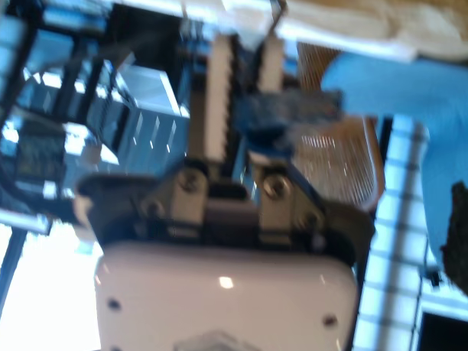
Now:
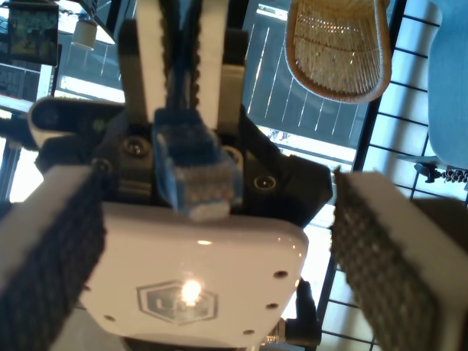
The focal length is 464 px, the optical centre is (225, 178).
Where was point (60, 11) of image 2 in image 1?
[67, 134]
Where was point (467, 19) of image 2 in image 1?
[453, 135]
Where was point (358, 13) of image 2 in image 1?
[348, 130]
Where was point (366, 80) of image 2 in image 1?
[361, 189]
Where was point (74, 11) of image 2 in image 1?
[81, 135]
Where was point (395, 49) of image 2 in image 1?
[386, 162]
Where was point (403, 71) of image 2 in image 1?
[396, 181]
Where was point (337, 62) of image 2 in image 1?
[332, 174]
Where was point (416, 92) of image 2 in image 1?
[411, 201]
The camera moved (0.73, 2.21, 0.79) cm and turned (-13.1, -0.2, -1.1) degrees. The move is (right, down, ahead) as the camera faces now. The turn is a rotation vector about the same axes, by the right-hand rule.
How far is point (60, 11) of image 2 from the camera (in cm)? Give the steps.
In image 1: (67, 134)
Lens distortion: small
Corrected for the turn = (67, 134) rotated by (13.1, 0.2, 1.1) degrees = (63, 19)
Shift in y = 19 - 11 = 8 px, too small to triangulate
Depth ≈ 166.6 cm
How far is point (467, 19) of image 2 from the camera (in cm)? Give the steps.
In image 1: (453, 135)
Lens distortion: small
Corrected for the turn = (453, 135) rotated by (13.1, 0.2, 1.1) degrees = (468, 28)
Shift in y = 28 - 19 = 9 px, too small to triangulate
Depth ≈ 138.7 cm
